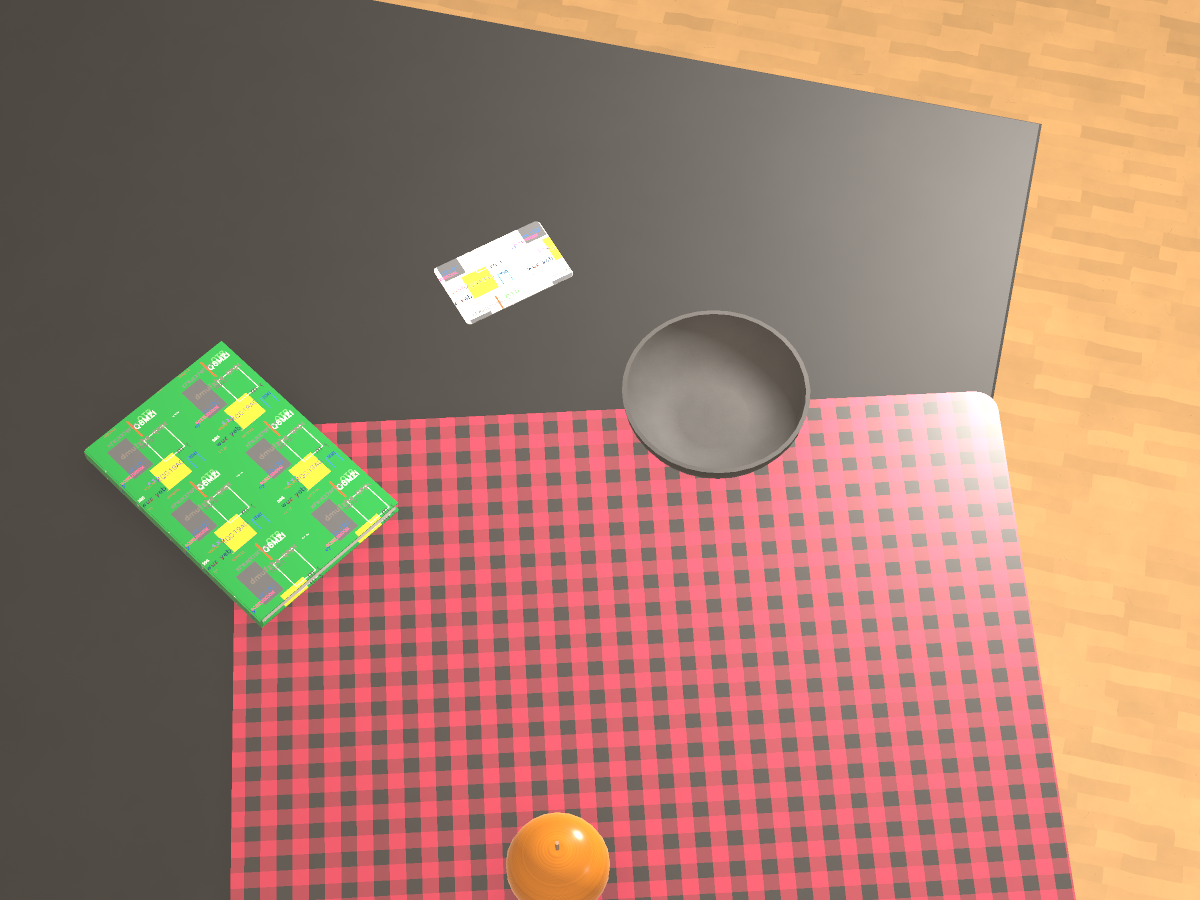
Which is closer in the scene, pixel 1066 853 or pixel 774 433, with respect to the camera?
pixel 1066 853

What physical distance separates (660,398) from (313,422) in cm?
24.0

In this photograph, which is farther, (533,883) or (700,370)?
(700,370)

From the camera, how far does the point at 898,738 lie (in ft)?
5.247

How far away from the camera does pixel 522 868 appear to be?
1503 mm

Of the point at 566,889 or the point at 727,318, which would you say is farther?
the point at 727,318

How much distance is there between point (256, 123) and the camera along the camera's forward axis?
1.836 metres

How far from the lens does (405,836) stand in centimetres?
156.6

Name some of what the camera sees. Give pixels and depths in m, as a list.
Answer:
- bowl [715, 394]: 1.718 m
- book [241, 483]: 1.675 m

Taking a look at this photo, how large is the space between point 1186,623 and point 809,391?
3.339 ft

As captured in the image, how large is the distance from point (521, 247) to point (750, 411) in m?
0.212

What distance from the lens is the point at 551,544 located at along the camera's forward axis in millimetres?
1666

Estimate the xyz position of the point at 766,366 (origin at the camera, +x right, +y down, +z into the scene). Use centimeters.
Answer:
(11.5, -5.8, 171.5)

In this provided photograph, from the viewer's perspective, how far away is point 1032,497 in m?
2.628

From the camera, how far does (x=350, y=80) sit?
1.856 m

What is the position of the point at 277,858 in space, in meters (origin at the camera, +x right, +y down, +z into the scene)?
(-0.202, 0.256, 1.559)

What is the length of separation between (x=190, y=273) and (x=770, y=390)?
422 millimetres

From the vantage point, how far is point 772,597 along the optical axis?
64.86 inches
